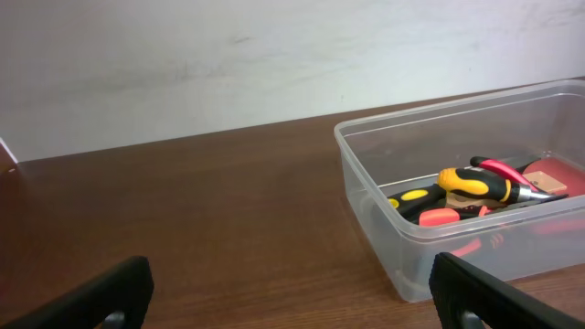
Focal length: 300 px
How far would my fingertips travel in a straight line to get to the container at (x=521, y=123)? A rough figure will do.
Roughly 0.41 meters.
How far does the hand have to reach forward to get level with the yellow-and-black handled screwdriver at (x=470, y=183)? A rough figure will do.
0.20 meters.
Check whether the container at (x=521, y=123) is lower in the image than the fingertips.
No.
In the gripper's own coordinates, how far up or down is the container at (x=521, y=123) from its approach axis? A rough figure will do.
The gripper's vertical error to the container at (x=521, y=123), expressed in its own frame, is 0.04 meters down.
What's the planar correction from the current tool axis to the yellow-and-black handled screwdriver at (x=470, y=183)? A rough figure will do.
You'd move 0.19 meters to the right and 0.08 meters down.
